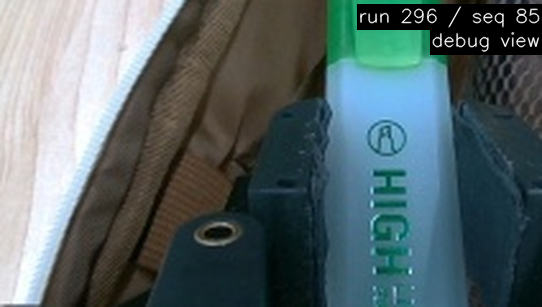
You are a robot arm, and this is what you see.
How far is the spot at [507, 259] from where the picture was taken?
7.4 cm
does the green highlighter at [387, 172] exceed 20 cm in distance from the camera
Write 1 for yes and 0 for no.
0
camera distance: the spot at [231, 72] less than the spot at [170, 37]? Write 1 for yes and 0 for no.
0
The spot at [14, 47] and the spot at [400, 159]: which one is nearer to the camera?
the spot at [400, 159]
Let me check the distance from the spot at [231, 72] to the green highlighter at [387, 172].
5.4 cm
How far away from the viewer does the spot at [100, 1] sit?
26.0 cm
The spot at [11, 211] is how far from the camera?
22.7 cm
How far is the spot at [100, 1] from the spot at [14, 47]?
4.2 cm
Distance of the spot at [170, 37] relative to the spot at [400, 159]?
4.9 cm
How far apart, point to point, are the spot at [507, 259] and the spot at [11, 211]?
20.1 cm
